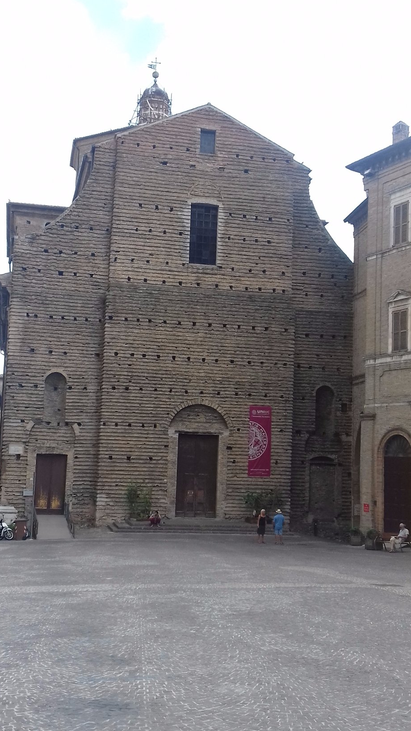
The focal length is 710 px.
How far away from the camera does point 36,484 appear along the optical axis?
25.3 metres

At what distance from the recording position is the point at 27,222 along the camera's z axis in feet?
110

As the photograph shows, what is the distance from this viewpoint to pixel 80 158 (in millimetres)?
35518

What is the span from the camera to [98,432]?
2570cm

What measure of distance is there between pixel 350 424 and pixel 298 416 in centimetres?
216

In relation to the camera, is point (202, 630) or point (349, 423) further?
point (349, 423)

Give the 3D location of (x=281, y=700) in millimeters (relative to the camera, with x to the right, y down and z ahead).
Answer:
(718, 3152, 6628)

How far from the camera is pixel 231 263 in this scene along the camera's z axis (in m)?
27.4

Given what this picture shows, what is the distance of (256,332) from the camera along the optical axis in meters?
27.0

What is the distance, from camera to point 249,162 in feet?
92.7

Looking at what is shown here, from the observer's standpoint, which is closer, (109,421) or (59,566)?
(59,566)

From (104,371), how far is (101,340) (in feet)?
4.42

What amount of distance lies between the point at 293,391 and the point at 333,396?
1782 mm

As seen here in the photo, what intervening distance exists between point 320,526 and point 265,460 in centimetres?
338

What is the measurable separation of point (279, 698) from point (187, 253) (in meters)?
21.8

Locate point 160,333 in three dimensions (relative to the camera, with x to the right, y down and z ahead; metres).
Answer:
(-1.66, -1.19, 26.39)

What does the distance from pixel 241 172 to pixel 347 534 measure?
14358 mm

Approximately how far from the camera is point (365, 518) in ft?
78.3

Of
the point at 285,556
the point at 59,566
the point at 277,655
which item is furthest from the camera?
the point at 285,556

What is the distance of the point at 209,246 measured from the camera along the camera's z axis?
27.5 m

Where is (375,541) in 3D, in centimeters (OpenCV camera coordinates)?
(527, 544, 2186)

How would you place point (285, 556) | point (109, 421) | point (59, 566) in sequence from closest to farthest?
point (59, 566)
point (285, 556)
point (109, 421)

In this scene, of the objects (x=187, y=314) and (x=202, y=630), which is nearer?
(x=202, y=630)
